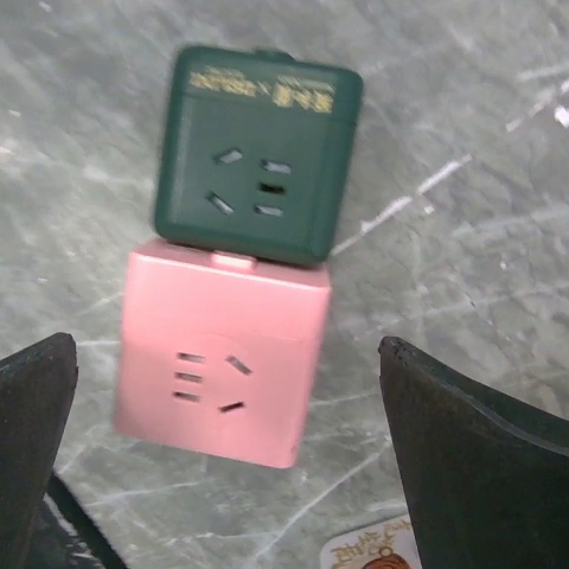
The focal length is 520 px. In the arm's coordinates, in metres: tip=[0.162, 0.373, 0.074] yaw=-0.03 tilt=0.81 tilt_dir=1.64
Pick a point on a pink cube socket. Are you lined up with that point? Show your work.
Pink cube socket: at (223, 323)
Going straight down, the gripper lands at: (225, 346)
Error right in the image ≈ 0.000 m
Error up in the image ≈ 0.007 m
Image right, in the arm's axes = (cos(yaw), sin(yaw)) = (cos(-0.03), sin(-0.03)) = (1.000, -0.030)
Image up, in the arm's axes = (-sin(yaw), cos(yaw)) = (0.030, 1.000)
Move = error right · image right + error up · image up = 0.000 · (1.000, -0.030) + 0.007 · (0.030, 1.000) = (0.000, 0.007) m
Target = tip + move = (0.162, 0.373) + (0.000, 0.007) = (0.162, 0.380) m
Length of the move = √(0.000² + 0.007²) = 0.007 m
Lined up (within 0.02 m)? 0.007 < 0.02, so yes
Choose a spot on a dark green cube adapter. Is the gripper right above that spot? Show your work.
Dark green cube adapter: at (262, 117)
Going straight down, the gripper lands at: (225, 346)
Error right in the image ≈ 0.011 m
Error up in the image ≈ 0.065 m
Image right, in the arm's axes = (cos(yaw), sin(yaw)) = (cos(-0.03), sin(-0.03)) = (1.000, -0.030)
Image up, in the arm's axes = (-sin(yaw), cos(yaw)) = (0.030, 1.000)
Move = error right · image right + error up · image up = 0.011 · (1.000, -0.030) + 0.065 · (0.030, 1.000) = (0.013, 0.065) m
Target = tip + move = (0.162, 0.373) + (0.013, 0.065) = (0.175, 0.438) m
Length of the move = √(0.013² + 0.065²) = 0.066 m
Lined up (within 0.02 m)? 0.066 ≥ 0.02, so no
